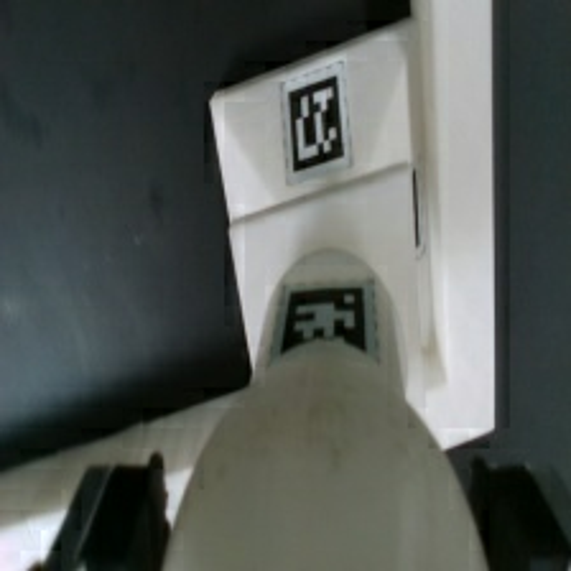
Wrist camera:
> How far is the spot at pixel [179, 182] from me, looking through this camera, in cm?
18.6 centimetres
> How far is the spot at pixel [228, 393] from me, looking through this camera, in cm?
21.1 centimetres
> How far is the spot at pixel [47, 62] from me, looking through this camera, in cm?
17.3 centimetres
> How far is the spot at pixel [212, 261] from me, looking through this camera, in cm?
19.5 centimetres
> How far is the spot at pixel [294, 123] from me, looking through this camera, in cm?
15.8 centimetres
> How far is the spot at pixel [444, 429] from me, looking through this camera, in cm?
18.1 centimetres
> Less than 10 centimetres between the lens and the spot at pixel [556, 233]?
no
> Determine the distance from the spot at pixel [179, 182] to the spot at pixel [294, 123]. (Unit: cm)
6.0 centimetres
